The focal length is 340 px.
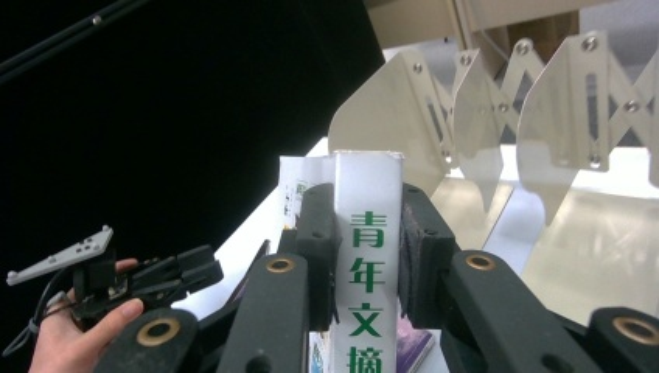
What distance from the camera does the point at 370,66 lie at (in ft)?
4.880

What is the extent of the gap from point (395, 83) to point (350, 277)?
285 millimetres

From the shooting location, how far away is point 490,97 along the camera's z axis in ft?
1.044

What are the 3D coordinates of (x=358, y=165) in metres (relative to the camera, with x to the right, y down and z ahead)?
(0.008, -0.006, 0.090)

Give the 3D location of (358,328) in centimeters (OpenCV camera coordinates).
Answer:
(0.8, 3.8, 8.9)

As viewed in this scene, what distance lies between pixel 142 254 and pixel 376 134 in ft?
3.708

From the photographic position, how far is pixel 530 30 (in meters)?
1.582

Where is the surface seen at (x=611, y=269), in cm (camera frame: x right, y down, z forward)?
(21.9, 6.4, 26.0)

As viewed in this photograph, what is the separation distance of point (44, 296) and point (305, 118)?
4.438 ft

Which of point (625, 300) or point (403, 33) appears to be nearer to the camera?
point (625, 300)

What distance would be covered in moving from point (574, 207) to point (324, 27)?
1325 millimetres

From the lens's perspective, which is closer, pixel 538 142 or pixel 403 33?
pixel 538 142

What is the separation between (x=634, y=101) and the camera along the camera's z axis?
24.9 cm

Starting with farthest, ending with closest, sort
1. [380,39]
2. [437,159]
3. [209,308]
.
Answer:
[380,39] → [209,308] → [437,159]

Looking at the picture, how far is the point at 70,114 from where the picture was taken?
98.3cm

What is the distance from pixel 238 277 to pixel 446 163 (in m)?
0.317

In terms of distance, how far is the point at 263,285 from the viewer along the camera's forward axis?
64mm

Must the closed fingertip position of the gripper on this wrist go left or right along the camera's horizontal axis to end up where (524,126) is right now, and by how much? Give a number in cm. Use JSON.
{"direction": "right", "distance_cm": 12.4}

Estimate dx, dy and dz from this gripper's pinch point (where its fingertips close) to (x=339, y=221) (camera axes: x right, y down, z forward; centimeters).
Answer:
(-0.6, 0.2, -2.3)

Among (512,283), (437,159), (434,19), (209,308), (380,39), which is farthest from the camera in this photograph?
(380,39)

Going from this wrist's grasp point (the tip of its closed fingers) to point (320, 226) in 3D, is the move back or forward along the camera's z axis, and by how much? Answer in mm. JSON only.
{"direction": "back", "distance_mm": 31}

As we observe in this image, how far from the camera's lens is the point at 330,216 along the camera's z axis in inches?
3.39

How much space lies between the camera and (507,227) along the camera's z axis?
1.083 ft

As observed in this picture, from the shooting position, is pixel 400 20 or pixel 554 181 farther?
pixel 400 20

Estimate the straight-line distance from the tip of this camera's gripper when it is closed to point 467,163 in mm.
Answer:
213

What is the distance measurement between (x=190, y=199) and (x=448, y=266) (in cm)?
130.4

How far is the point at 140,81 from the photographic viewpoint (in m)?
1.101
